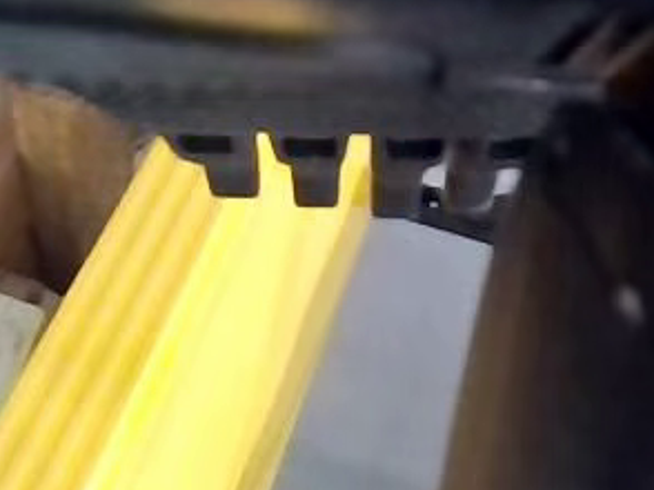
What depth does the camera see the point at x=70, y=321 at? 28.9 cm.
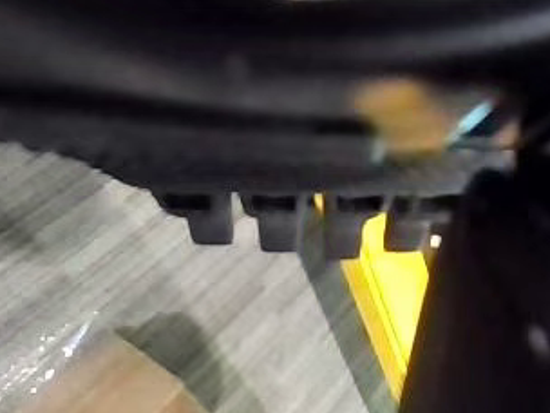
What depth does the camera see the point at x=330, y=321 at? 115.7 cm.
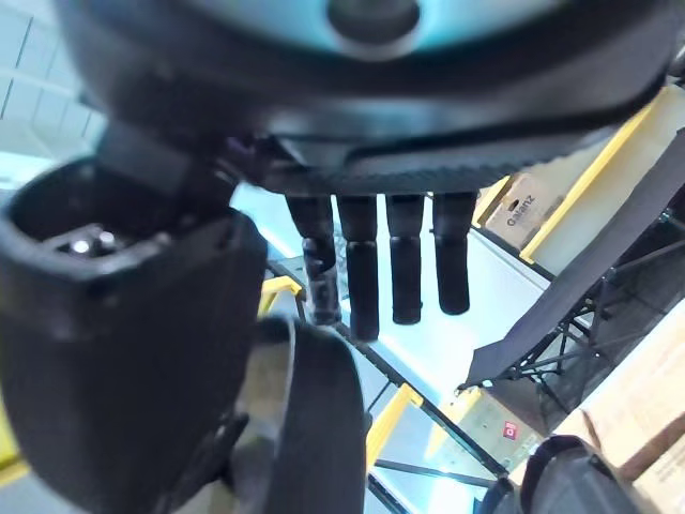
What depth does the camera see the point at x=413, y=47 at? 4.4 cm.
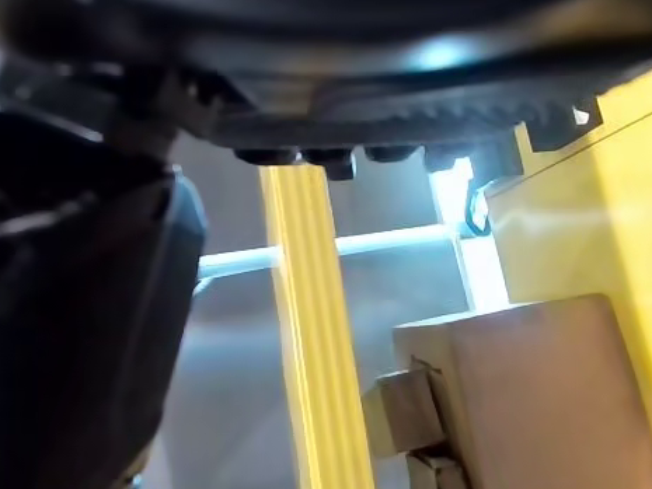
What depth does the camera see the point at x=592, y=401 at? 65.9 cm.
